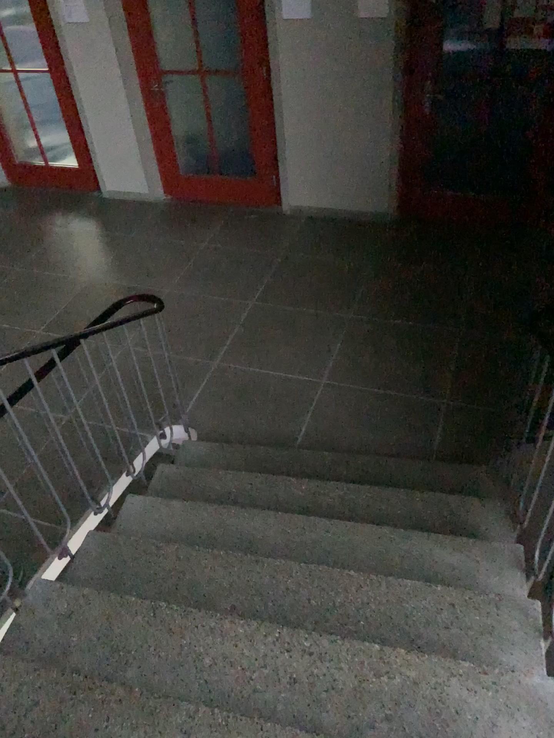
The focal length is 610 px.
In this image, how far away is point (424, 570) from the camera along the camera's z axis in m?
2.19

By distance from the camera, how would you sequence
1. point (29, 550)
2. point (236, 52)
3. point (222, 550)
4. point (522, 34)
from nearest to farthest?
point (222, 550) → point (29, 550) → point (522, 34) → point (236, 52)

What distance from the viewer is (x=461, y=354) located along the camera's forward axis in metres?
3.83

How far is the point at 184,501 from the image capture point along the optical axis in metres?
2.73

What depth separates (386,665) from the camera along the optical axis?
1.73m

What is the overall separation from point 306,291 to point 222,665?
308 cm

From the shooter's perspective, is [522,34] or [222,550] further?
[522,34]

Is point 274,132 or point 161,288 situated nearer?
point 161,288

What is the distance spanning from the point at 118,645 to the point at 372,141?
4.03m

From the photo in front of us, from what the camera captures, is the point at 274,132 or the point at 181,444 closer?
the point at 181,444

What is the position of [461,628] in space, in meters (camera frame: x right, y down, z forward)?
(0.59, 0.85, 1.94)

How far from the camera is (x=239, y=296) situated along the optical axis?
4.48 meters

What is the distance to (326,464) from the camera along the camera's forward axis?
121 inches

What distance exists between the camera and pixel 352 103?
4.57 meters

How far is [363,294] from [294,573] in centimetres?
262

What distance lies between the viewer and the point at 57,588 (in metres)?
2.04

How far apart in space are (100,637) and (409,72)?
4067 mm

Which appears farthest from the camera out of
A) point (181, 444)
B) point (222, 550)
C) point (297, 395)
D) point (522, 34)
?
point (522, 34)

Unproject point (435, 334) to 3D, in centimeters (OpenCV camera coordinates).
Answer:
(104, -17, 400)

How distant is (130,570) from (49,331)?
8.17 ft

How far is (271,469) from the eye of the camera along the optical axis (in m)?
3.02

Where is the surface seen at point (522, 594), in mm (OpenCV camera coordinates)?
(847, 800, 2111)

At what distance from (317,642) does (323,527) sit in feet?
2.36
